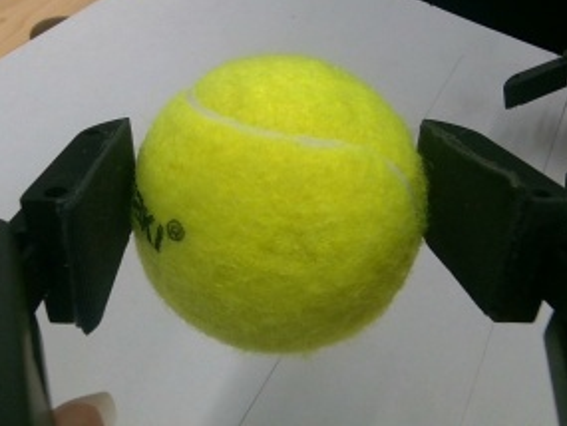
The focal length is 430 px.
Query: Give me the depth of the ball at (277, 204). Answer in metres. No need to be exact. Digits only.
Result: 0.07
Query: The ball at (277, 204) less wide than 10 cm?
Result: Yes.
